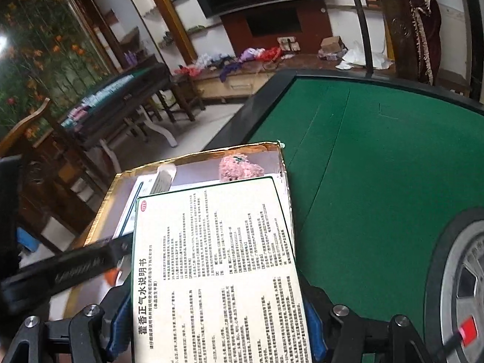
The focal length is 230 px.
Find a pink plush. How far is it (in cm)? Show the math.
Location: (234, 167)
Edges: (219, 169), (256, 164)
Span in the image = sqrt((256 - 219)**2 + (169 - 164)**2) = 37 px
Actual span ~ 4.3 cm
Distance from the camera = focal length * actual span / span in the image = 230 * 4.3 / 37 = 26.7 cm
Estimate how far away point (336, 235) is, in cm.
20.3
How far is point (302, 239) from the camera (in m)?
0.217
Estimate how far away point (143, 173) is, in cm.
31.3
